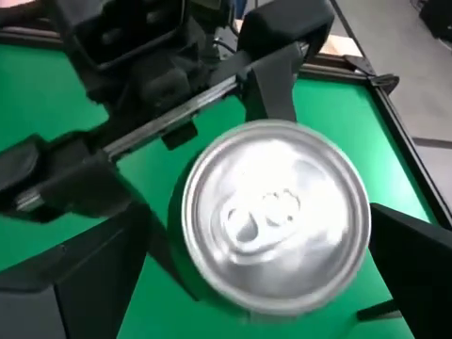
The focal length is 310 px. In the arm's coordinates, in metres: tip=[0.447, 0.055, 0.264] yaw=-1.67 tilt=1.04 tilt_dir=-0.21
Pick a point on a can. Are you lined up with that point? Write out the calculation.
Can: pixel (275, 213)
Spot straight below the gripper: (264, 218)
Offset right in the image ≈ -0.001 m
Offset up in the image ≈ -0.006 m
Image right, in the arm's axes = (cos(yaw), sin(yaw)) = (cos(-1.67), sin(-1.67)) = (-0.099, -0.995)
Image up, in the arm's axes = (-sin(yaw), cos(yaw)) = (0.995, -0.099)
Move = offset right × image right + offset up × image up = -0.001 × (-0.099, -0.995) + (-0.006) × (0.995, -0.099) = (-0.006, 0.002) m
Target = tip + move = (0.447, 0.055) + (-0.006, 0.002) = (0.441, 0.057) m
Distance to move = √((-0.006)² + 0.002²) = 0.006 m
Lined up (within 0.02 m)? 0.006 < 0.02, so yes
